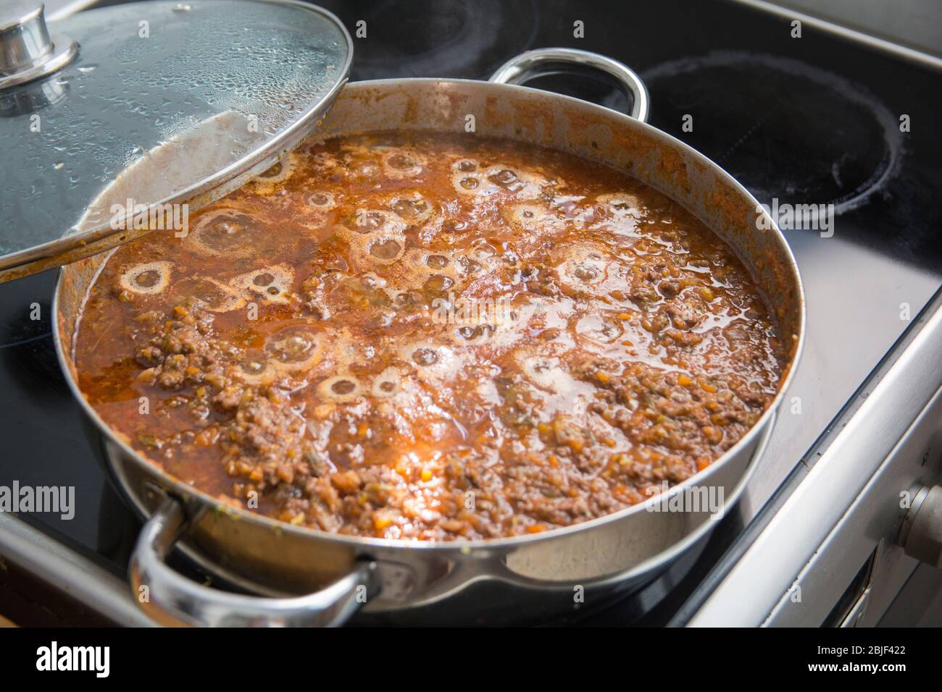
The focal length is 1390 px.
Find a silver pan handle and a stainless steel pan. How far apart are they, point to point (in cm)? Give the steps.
Silver pan handle: pixel (224, 604), depth ≈ 49.3 cm
Stainless steel pan: pixel (456, 563), depth ≈ 51.2 cm
Difference across the image ≈ 8.3 cm
Depth difference = 51.2 − 49.3 = 1.9 cm
Distance = √(difference across the image² + depth difference²) = √(8.3² + 1.9²) = 8.5 cm
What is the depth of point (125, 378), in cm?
64.9
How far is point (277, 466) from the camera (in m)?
0.597
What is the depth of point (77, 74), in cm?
68.0
